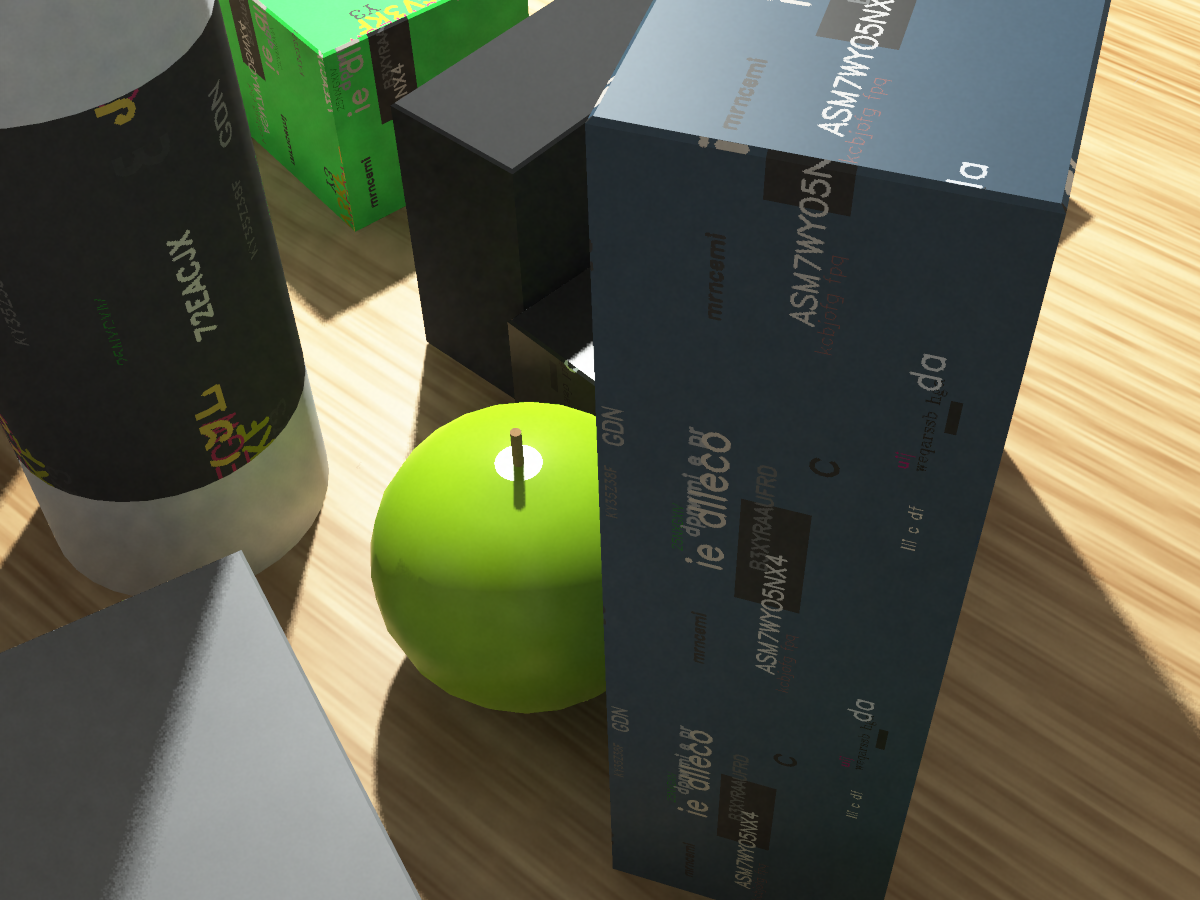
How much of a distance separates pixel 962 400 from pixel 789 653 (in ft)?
0.24

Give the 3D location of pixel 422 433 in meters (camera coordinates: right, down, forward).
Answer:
(-0.050, -0.005, 0.437)

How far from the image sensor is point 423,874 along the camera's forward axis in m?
0.35

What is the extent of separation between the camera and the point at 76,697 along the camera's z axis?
317 mm

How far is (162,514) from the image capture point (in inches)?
14.79

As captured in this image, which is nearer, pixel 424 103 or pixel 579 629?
pixel 579 629

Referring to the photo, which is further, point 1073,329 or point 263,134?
point 263,134

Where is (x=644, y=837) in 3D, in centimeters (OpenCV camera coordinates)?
(1.0, 8.3, 33.1)

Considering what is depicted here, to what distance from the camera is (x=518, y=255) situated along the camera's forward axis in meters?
0.40

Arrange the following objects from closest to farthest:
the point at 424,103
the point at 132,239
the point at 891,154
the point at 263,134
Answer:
the point at 891,154
the point at 132,239
the point at 424,103
the point at 263,134

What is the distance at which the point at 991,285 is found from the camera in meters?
0.19

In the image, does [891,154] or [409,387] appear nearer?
[891,154]

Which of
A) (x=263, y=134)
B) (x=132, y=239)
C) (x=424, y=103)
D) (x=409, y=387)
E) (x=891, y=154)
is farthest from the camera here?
(x=263, y=134)

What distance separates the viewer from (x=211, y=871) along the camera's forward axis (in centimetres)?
29.1

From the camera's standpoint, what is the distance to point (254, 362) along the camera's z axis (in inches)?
14.28

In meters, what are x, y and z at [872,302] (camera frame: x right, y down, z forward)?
(0.035, -0.019, 0.199)

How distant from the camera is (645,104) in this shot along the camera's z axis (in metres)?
0.19

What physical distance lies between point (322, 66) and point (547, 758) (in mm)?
212

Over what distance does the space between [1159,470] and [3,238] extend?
0.30 metres

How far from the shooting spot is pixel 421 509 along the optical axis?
0.34 metres

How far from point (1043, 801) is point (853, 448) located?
17.3 centimetres

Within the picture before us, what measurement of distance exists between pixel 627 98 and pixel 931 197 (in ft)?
0.13

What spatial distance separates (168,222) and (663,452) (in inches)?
5.45
